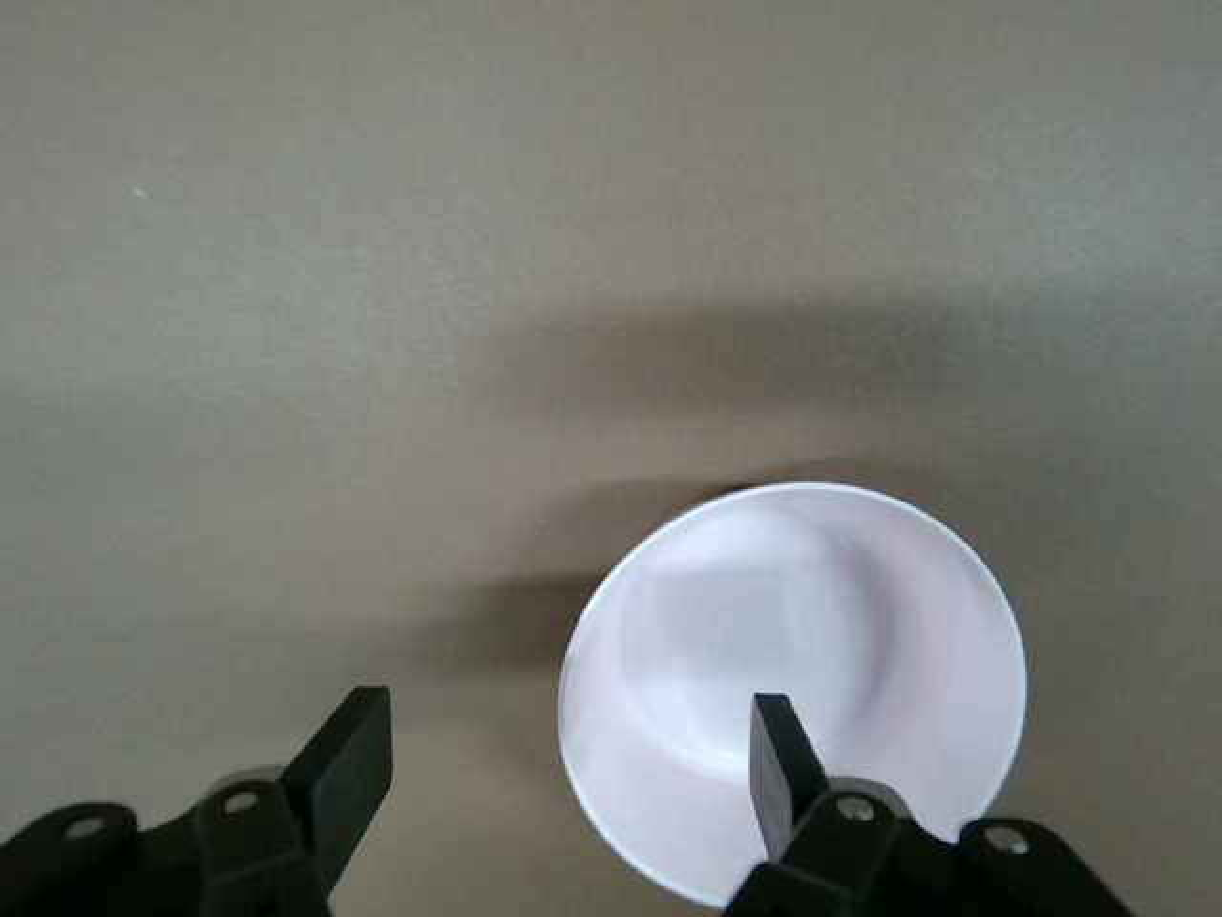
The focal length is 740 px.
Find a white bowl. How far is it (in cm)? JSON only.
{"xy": [833, 597], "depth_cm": 21.9}
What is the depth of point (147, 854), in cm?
10.6
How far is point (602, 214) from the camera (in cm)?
20.5
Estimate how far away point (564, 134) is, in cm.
20.1
